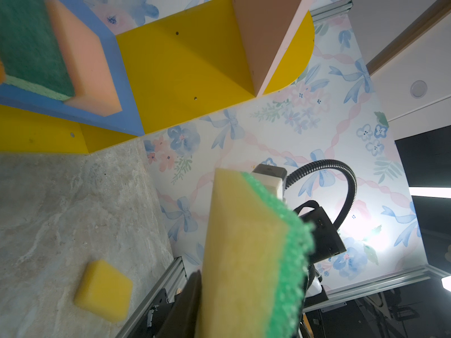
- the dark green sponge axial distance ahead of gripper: 5.4 in.
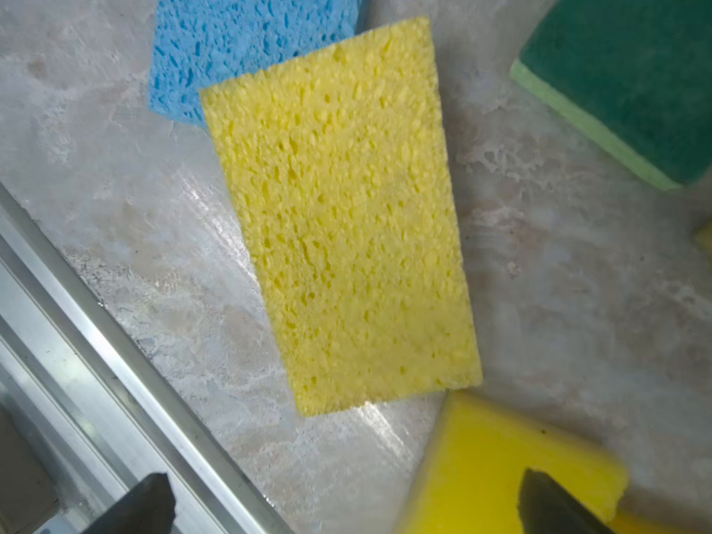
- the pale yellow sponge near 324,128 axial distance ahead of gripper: 2.8 in.
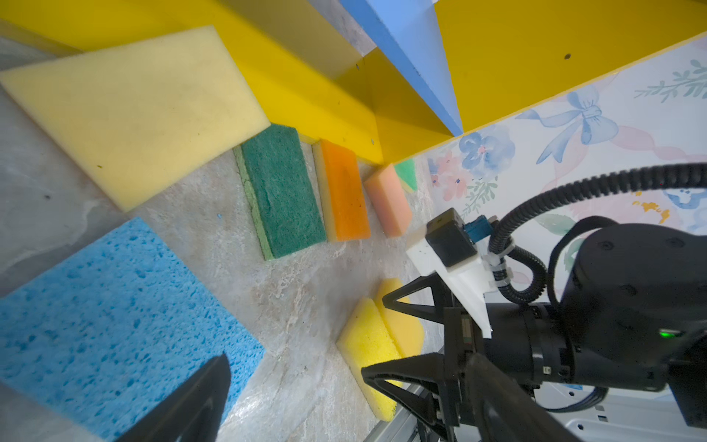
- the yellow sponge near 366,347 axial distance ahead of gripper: 5.2 in.
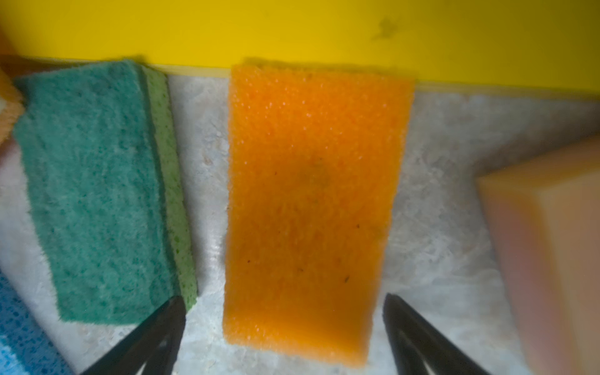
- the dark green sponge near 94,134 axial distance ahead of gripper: 1.2 in.
